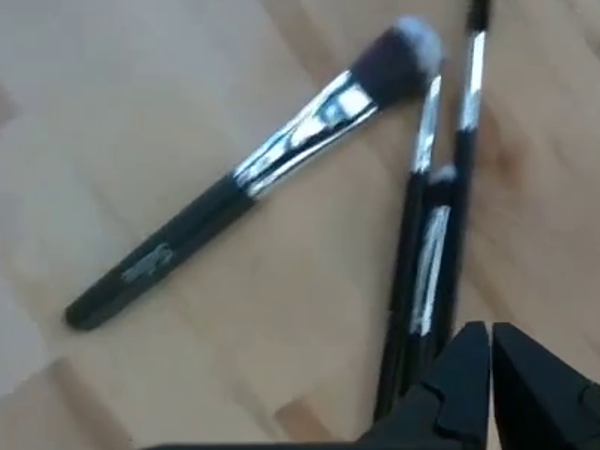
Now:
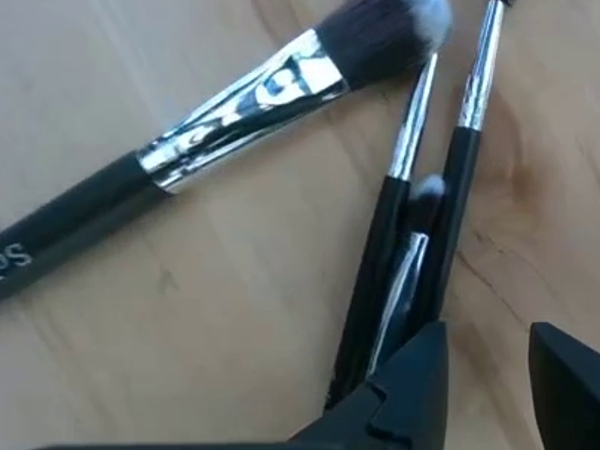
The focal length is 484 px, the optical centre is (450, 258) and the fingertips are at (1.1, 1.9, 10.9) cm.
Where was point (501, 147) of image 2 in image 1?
[486, 140]
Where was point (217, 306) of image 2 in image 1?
[297, 278]
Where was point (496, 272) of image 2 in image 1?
[493, 229]
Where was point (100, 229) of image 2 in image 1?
[212, 230]
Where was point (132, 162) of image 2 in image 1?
[229, 181]
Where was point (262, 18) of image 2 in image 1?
[302, 62]
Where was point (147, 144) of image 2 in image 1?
[238, 168]
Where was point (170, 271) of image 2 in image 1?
[261, 256]
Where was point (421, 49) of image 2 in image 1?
[423, 77]
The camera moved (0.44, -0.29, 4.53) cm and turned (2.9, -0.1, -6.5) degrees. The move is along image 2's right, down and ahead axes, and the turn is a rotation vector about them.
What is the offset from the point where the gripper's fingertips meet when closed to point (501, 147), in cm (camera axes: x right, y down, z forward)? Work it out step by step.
In image 1: (486, 140)
Lens distortion: small
Without the rotation = (486, 140) rotated by (-2.9, 0.1, 6.5) degrees = (498, 170)
Parallax in y = 170 - 147 = 23 px
Pixels from centre = 170 - 258 = -88 px
Depth = (focal length * move down - pixels from centre * move ahead) / parallax = (484 * (-0.29) - (-88) * 4.53) / 23 = (-140.36 - (-398.64)) / 23 = 258.28 / 23 = 11.2 cm
Right of the camera = (x - centre x) * depth / focal length = (501 - 450) * 11.2 / 484 = 1.2 cm
Down from the camera = (y - centre y) * depth / focal length = (147 - 258) * 11.2 / 484 = -2.6 cm
Offset = (right, down, depth) - fingertips = (1.2, -2.6, 11.2) - (1.1, 1.9, 10.9) = (0.1, -4.5, 0.3) cm
Is that point where the fingertips would close? no
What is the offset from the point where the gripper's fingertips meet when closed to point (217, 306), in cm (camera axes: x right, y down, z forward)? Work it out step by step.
In image 1: (297, 278)
Lens distortion: small
Without the rotation = (297, 278) rotated by (-2.9, 0.1, 6.5) degrees = (295, 285)
Parallax in x = 295 - 217 = 78 px
Pixels from centre = 295 - 450 = -155 px
Depth = (focal length * move right - pixels from centre * move ahead) / parallax = (484 * 0.44 - (-155) * 4.53) / 78 = (212.96 - (-702.15)) / 78 = 915.11 / 78 = 11.7 cm
Right of the camera = (x - centre x) * depth / focal length = (217 - 450) * 11.7 / 484 = -5.6 cm
Down from the camera = (y - centre y) * depth / focal length = (306 - 258) * 11.7 / 484 = 1.2 cm
Offset = (right, down, depth) - fingertips = (-5.6, 1.2, 11.7) - (1.1, 1.9, 10.9) = (-6.7, -0.7, 0.8) cm
Is that point where the fingertips would close? no
